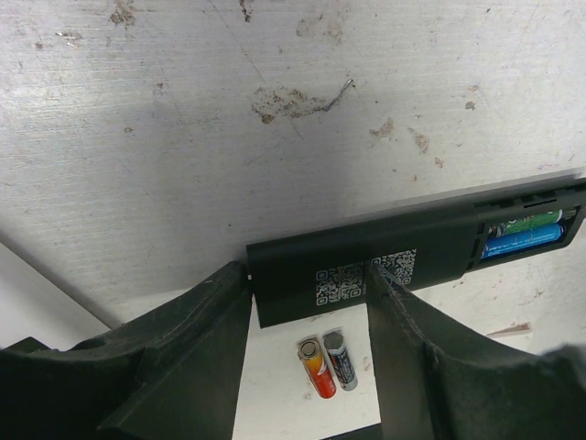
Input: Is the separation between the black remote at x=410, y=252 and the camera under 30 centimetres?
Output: Yes
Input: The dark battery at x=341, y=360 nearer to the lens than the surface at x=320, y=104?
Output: No
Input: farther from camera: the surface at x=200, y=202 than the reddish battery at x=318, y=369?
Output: No
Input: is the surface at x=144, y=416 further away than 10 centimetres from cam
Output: No
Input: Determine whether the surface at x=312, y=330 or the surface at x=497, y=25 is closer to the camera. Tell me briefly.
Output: Pretty sure it's the surface at x=497, y=25.
